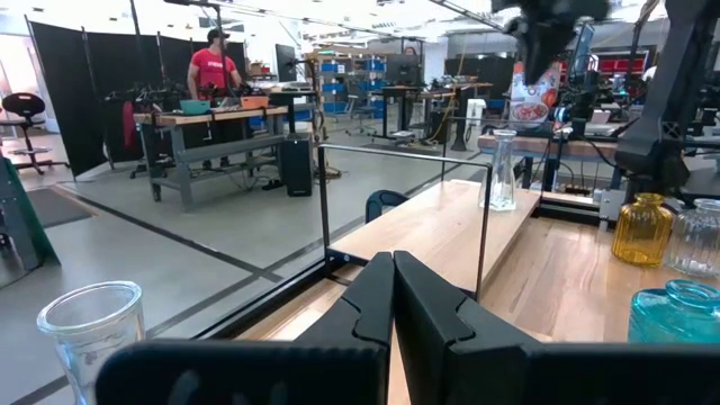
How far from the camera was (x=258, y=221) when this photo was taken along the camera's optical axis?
3.078 meters

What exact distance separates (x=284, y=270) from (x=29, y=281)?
148.4 cm

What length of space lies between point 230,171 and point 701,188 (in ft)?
12.489

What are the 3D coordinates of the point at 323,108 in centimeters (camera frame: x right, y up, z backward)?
(-57.1, 142.5, -533.8)

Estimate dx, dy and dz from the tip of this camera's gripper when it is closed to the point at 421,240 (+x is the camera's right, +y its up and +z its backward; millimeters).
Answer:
(71, -28, -395)

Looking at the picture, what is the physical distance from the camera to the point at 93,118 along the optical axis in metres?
4.155

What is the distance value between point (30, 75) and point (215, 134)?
8.551ft

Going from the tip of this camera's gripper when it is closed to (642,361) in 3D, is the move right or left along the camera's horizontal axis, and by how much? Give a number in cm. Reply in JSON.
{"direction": "right", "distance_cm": 1.7}

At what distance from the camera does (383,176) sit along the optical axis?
13.994 ft

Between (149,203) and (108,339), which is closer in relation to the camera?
(108,339)

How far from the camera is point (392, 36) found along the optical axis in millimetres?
4877

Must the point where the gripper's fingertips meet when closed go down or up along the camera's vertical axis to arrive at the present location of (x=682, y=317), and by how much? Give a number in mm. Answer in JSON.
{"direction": "down", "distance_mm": 68}

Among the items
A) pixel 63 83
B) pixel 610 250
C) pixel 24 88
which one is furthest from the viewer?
pixel 24 88

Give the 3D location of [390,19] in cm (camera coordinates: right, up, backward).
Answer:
(37.5, 244.8, -476.7)

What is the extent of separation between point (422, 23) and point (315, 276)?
5079 millimetres

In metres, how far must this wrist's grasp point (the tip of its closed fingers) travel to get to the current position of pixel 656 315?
0.300

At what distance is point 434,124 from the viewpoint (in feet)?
17.072

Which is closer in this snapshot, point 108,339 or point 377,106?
point 108,339

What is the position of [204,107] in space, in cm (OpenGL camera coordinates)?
(-145.7, 90.6, -333.8)

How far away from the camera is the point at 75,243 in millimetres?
2626

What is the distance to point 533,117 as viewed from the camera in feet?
5.726

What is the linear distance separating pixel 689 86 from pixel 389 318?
0.724 metres

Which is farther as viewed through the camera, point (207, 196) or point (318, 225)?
point (207, 196)

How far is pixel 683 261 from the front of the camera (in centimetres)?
49.2

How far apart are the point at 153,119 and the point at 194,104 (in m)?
0.383

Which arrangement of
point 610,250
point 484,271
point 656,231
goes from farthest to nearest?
1. point 610,250
2. point 656,231
3. point 484,271

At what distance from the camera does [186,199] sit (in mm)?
3336
